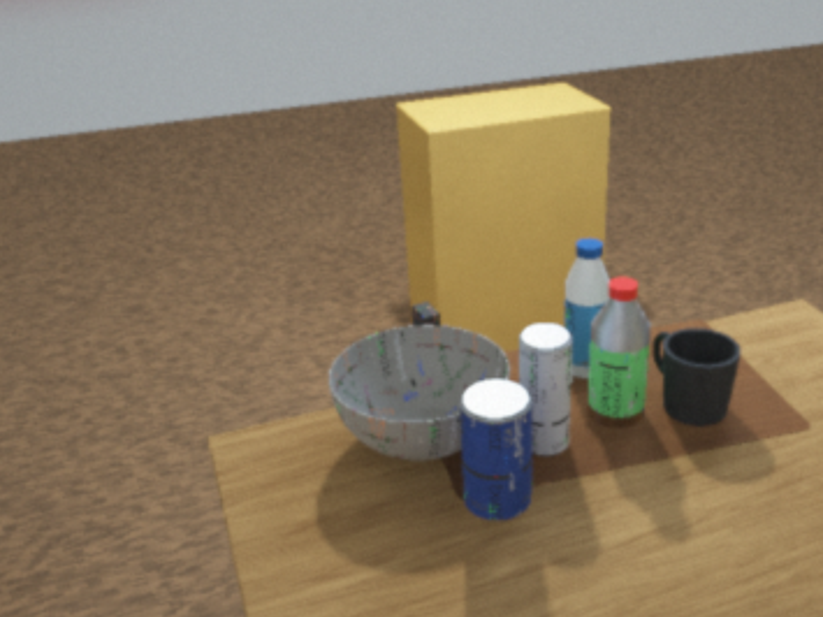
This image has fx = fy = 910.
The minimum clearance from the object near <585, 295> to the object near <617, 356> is 0.04 metres.
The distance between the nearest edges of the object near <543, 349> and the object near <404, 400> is 0.01 metres.
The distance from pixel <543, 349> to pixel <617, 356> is 0.10 metres.
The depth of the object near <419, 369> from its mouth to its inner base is 0.08 metres.
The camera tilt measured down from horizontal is 28 deg.
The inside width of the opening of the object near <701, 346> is 0.07 metres.
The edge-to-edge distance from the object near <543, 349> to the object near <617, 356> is 0.04 metres.
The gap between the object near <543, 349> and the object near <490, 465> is 0.05 metres.
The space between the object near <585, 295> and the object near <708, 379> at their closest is 0.05 metres.
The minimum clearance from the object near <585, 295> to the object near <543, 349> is 0.11 metres.
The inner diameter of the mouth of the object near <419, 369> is 0.18 metres.
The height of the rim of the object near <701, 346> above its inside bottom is 0.07 metres.
